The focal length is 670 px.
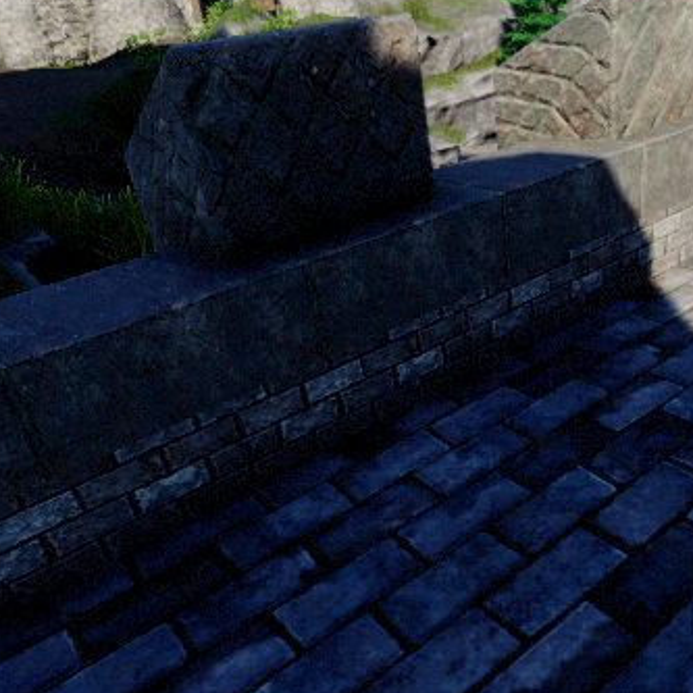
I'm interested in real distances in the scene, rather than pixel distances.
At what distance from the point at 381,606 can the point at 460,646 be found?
38 centimetres

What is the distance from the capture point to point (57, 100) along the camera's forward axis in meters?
22.7

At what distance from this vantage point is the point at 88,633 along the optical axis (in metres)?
2.86

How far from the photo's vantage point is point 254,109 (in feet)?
10.6

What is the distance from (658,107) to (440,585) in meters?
4.03

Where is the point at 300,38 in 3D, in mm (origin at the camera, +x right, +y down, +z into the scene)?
(-188, -1452, 3262)

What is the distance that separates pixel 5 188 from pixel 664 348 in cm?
863

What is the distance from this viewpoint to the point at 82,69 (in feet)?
88.7

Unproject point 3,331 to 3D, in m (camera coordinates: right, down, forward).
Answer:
(-1.44, -0.05, 3.10)

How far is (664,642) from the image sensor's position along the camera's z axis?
2186 millimetres

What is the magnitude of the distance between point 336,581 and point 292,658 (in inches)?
14.9

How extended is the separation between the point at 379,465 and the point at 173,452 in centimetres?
101

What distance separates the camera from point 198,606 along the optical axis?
283cm

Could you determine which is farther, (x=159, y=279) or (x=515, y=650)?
(x=159, y=279)

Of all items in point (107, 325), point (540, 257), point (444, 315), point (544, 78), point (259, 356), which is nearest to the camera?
point (107, 325)

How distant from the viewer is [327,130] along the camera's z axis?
3.47m

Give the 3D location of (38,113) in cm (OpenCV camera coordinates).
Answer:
(-885, -683, 2132)

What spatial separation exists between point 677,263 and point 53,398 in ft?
14.8

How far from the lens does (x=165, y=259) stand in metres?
3.71

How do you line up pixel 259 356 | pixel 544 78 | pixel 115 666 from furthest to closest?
pixel 544 78, pixel 259 356, pixel 115 666

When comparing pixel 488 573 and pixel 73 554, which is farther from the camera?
pixel 73 554

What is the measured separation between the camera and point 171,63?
9.95 feet

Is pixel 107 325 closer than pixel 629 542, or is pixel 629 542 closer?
pixel 629 542
